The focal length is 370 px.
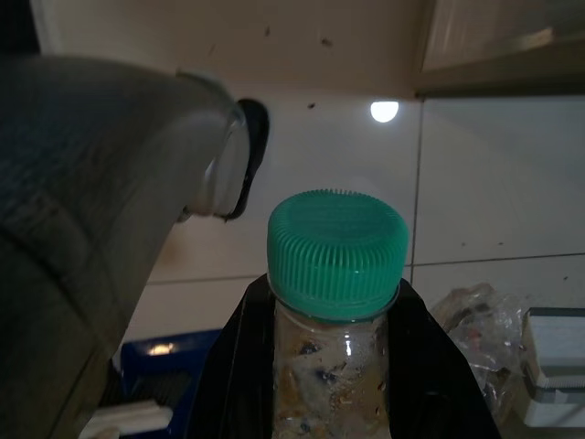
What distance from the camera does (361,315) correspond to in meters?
0.069

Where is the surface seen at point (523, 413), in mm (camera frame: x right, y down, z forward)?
(471, 410, 751)

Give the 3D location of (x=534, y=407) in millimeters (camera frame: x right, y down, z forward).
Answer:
(483, 388, 734)

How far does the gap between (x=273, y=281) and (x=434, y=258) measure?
71.6cm

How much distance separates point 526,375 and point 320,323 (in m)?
0.872

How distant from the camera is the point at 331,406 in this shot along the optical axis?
79mm

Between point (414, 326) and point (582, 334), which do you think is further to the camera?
point (582, 334)

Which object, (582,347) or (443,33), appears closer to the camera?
(443,33)

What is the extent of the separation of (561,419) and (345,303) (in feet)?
3.149

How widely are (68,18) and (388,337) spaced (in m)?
0.684

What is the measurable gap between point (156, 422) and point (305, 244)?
752 mm

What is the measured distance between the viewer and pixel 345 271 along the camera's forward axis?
0.213 ft

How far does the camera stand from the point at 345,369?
0.076 metres

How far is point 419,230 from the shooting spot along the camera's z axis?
0.706m

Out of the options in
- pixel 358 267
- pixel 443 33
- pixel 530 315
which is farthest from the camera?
pixel 530 315

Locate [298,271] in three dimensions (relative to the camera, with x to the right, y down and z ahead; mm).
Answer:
(1, 10, 67)

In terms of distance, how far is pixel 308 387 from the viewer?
78 mm

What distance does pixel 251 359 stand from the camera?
7.3 cm

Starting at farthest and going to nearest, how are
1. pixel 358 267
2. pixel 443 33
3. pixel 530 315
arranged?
pixel 530 315, pixel 443 33, pixel 358 267

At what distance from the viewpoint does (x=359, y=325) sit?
0.072m

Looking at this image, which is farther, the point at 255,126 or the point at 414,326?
the point at 255,126

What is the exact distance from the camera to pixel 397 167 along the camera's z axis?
67.1cm

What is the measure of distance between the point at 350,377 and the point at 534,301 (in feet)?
2.834
